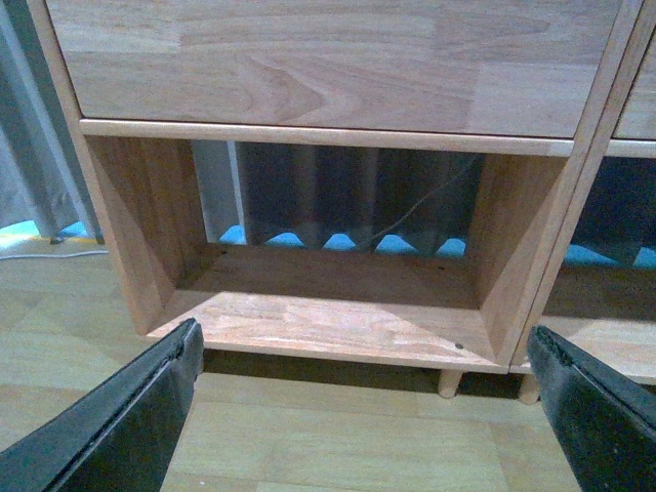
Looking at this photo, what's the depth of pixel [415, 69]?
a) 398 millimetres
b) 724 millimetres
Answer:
a
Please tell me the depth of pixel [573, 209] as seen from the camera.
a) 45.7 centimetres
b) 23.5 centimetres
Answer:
a
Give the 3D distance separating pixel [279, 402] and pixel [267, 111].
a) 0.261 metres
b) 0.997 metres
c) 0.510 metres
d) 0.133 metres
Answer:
c
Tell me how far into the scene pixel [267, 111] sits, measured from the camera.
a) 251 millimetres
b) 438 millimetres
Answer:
b
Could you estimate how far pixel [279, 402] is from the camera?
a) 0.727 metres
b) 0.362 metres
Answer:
a
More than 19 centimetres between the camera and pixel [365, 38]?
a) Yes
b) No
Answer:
a
